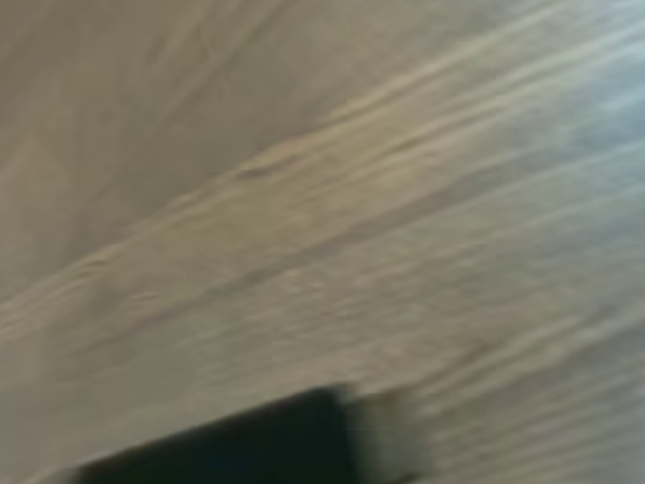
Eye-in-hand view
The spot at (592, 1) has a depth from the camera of 37.2 cm.
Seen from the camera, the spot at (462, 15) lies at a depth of 41.6 cm.
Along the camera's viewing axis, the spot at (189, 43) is 55.1 cm out.
